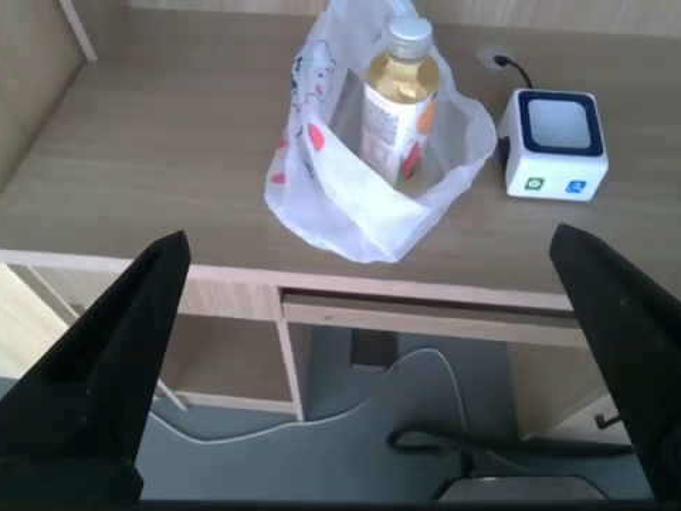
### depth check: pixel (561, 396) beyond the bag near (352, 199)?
Yep.

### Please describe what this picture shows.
The picture shows a wood-grained counter holding an open white plastic bag with a bottle inside and a small white device beside it, with open compartments and cables below and two black gripper fingers in the foreground.

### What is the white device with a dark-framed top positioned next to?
The plastic bag.

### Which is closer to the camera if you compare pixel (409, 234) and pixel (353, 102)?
pixel (409, 234)

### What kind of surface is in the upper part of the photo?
It is a light brown, wood-grained surface of a counter or desk.

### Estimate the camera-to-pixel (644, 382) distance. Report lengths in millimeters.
92

